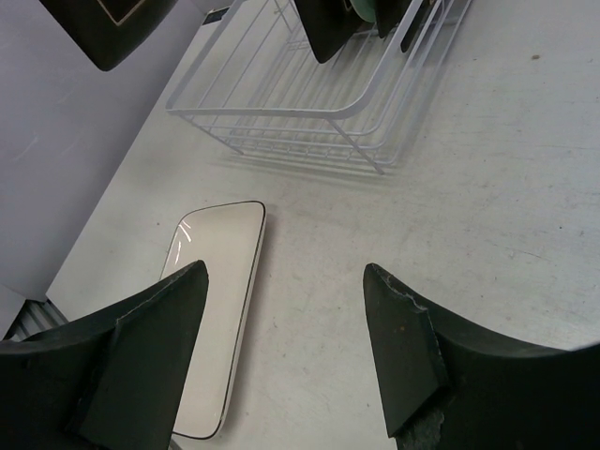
Checking: how far is the surface at 408,380 from my camera right now, in m? Answer in a sentence.
=> It's about 0.093 meters away.
Is it the case that the surface at 488,183 lies farther from the camera than the surface at 20,337? Answer yes or no.
=> no
Give the 3D distance separating the surface at 408,380 and the surface at 320,18. Answer in m. Tell me briefly.
=> 0.424 meters
I need to know if the surface at 54,118 is closer than 0.5 meters to the camera. Answer yes or no.
=> no
